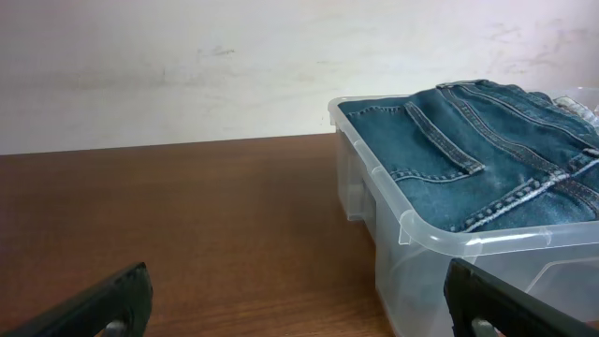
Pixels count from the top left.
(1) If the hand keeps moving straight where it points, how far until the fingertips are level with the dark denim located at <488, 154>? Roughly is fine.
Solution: 0.18 metres
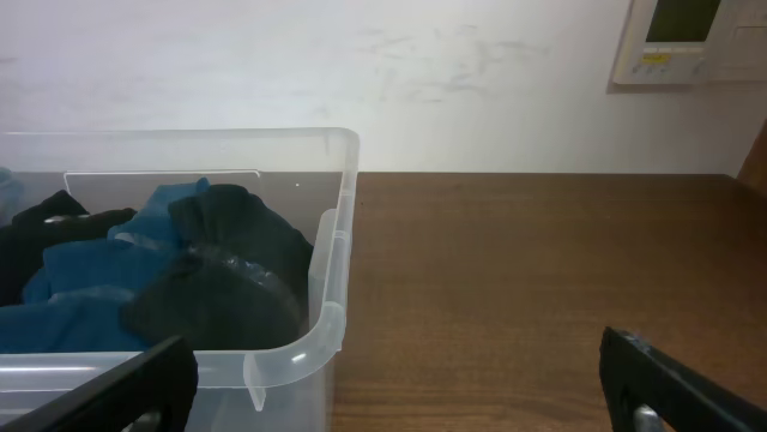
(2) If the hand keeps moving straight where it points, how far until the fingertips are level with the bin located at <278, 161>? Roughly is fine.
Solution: 0.29 metres
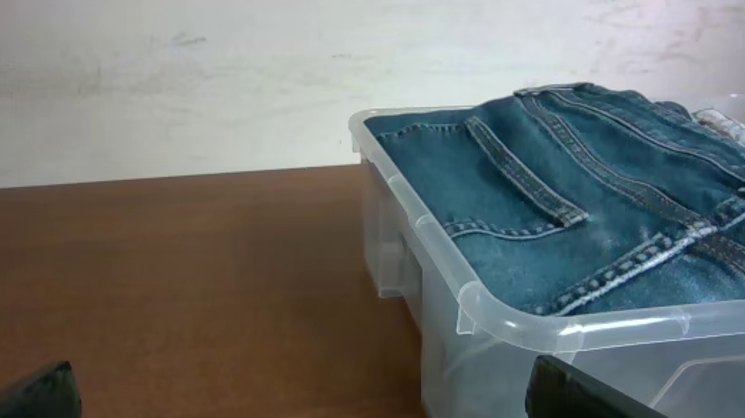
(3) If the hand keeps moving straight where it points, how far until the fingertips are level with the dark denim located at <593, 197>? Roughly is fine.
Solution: 0.18 metres
